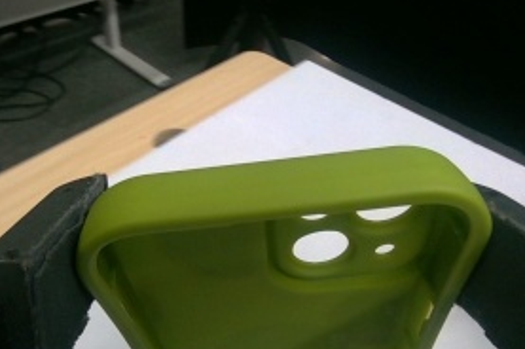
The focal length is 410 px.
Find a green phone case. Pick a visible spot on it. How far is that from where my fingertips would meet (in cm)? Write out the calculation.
Where the fingertips would meet: pixel (270, 200), depth ≈ 11.4 cm
Green phone case: pixel (251, 321), depth ≈ 9.9 cm
Forward = object depth - fingertip depth = 9.9 - 11.4 = -1.5 cm
Right of the fingertips ≈ -0.6 cm
Down from the fingertips ≈ 2.8 cm
Straight-line distance = sqrt(forward^2 + right^2 + down^2) = sqrt((-1.5)^2 + (-0.6)^2 + 2.8^2) = 3.2 cm
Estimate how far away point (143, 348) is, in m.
0.093
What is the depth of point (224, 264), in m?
0.087
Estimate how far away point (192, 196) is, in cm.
7.3
